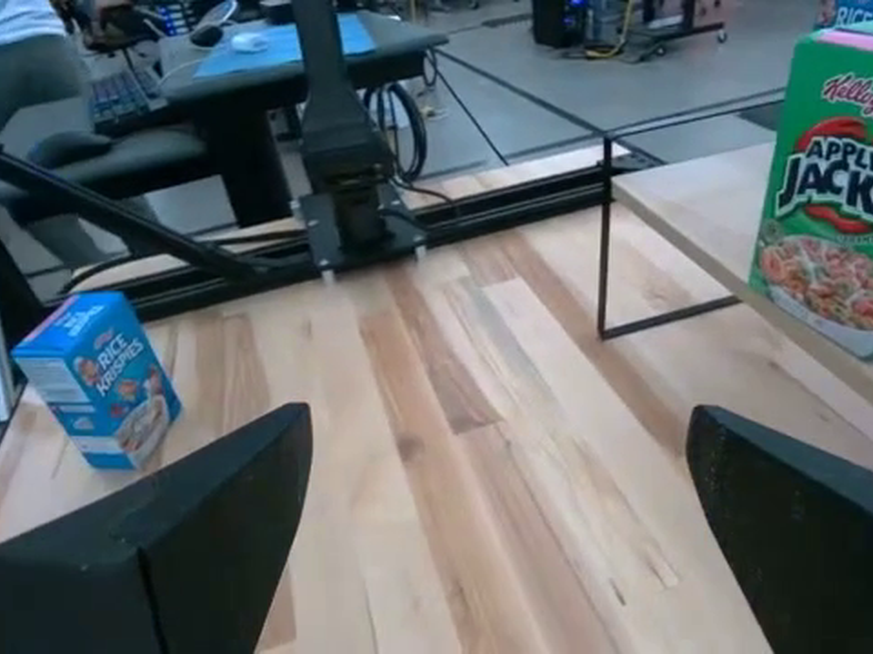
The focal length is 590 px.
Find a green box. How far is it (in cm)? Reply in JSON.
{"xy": [870, 182], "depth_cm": 22.7}
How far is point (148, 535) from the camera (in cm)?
6.0
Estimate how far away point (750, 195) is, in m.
0.389
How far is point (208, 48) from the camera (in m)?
1.120
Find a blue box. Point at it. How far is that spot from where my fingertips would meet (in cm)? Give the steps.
Where the fingertips would meet: at (507, 431), depth ≈ 10.9 cm
Blue box: at (97, 378), depth ≈ 41.7 cm
Ahead = object depth - fingertip depth = 41.7 - 10.9 = 30.8 cm
Right of the fingertips ≈ -26.2 cm
Down from the fingertips ≈ 1.5 cm
Straight-line distance = sqrt(ahead^2 + right^2 + down^2) = sqrt(30.8^2 + (-26.2)^2 + 1.5^2) = 40.5 cm
